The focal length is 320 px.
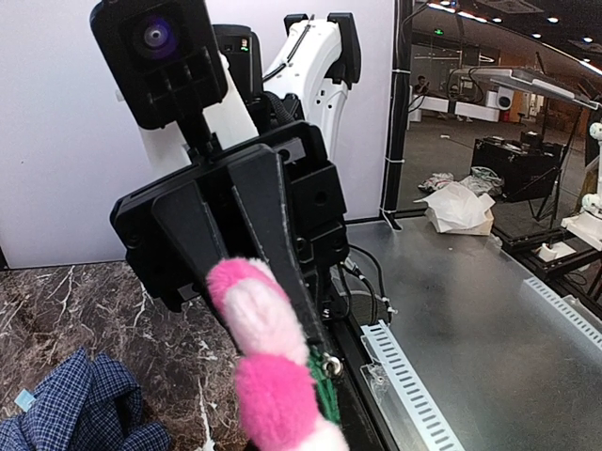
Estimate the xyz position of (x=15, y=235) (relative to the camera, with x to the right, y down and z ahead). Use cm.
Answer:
(-69.2, 2.8, 58.4)

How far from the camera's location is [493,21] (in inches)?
153.85

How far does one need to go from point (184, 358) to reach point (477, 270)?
21.92 inches

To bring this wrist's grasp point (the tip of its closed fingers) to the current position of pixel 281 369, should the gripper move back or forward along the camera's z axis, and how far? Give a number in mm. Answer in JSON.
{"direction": "back", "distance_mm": 50}

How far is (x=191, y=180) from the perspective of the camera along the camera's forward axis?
0.118 m

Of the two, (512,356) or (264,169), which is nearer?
(264,169)

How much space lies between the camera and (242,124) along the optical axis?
0.143 m

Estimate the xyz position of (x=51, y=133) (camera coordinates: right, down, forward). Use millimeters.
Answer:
(-512, -188, 520)

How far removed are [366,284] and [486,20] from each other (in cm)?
568.3

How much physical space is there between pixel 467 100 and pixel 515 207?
2.915 m

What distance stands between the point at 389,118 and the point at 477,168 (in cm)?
330.0

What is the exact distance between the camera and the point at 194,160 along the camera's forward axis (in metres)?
0.137

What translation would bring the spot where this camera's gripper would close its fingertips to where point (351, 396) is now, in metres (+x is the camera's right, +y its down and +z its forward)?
(0.063, 0.155, 0.256)

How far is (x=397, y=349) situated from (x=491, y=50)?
19.008 ft

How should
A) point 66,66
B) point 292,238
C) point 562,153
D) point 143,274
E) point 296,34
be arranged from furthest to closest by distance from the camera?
point 562,153
point 66,66
point 296,34
point 143,274
point 292,238

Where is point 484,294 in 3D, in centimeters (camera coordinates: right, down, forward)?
(34.1, 12.8, 50.9)

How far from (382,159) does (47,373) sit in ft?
2.523

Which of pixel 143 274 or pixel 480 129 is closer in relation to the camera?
pixel 143 274

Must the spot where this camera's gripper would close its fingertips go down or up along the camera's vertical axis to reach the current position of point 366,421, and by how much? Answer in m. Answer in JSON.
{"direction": "down", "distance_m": 0.172}

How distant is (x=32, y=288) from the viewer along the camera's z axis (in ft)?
1.632

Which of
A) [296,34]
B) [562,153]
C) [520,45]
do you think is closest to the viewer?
[296,34]

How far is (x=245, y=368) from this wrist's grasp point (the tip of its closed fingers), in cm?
6.1

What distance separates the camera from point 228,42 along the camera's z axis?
6.65 inches

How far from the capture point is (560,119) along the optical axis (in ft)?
12.454

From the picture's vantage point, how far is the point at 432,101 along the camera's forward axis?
629 mm

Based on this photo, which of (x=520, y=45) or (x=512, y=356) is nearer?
(x=512, y=356)

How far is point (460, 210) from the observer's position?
0.679 meters
